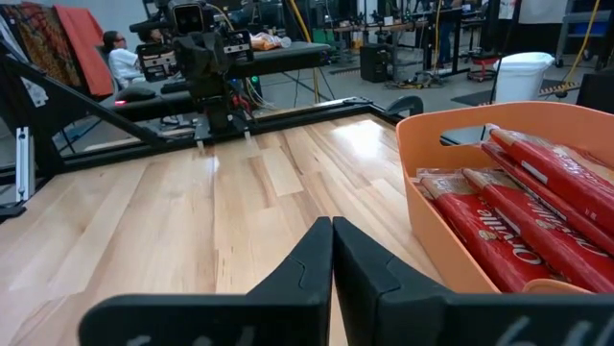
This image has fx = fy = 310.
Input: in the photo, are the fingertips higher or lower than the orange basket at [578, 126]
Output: In the photo, the fingertips appear lower than the orange basket at [578, 126].
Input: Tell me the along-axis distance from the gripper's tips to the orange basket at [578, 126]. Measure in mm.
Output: Still 205 millimetres.
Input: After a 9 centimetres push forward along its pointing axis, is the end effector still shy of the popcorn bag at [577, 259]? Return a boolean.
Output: false
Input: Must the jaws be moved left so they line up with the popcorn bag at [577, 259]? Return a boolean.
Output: false
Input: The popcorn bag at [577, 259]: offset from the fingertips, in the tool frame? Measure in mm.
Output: Move the gripper 151 millimetres right, 55 millimetres down and 58 millimetres forward.
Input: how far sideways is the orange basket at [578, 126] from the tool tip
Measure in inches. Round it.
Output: Should be 10 inches right.
